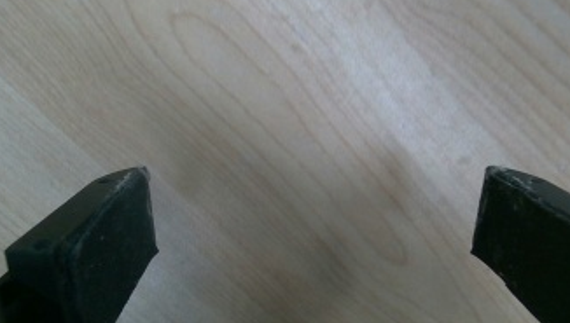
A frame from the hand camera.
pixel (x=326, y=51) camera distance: 11 cm.
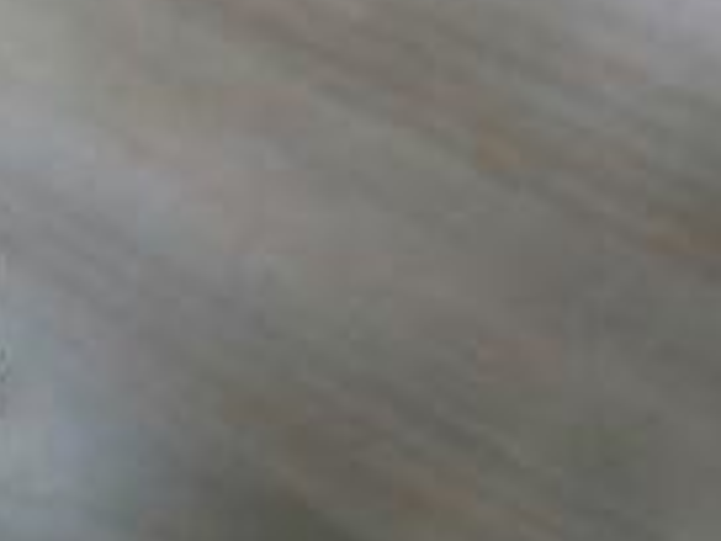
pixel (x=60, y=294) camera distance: 13 cm.
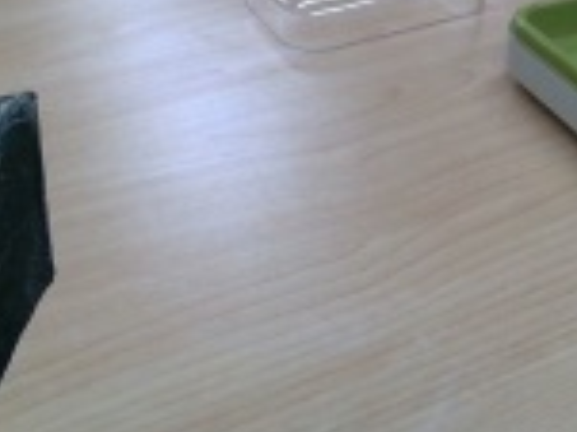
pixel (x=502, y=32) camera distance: 46 cm.
